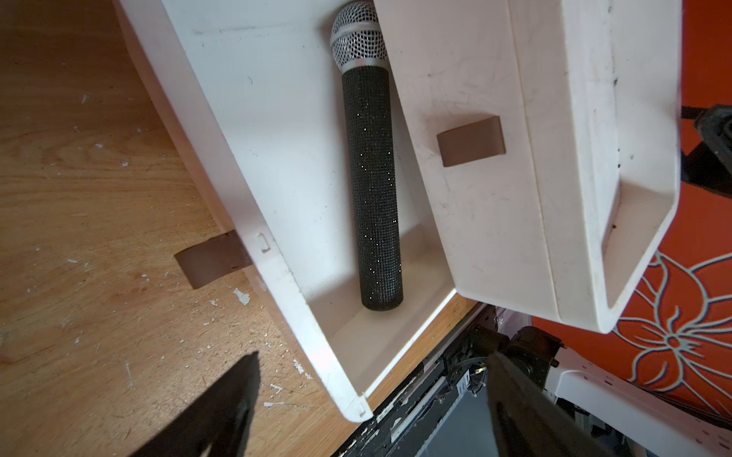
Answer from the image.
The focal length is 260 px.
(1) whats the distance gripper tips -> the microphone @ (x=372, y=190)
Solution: Approximately 5.4 inches.
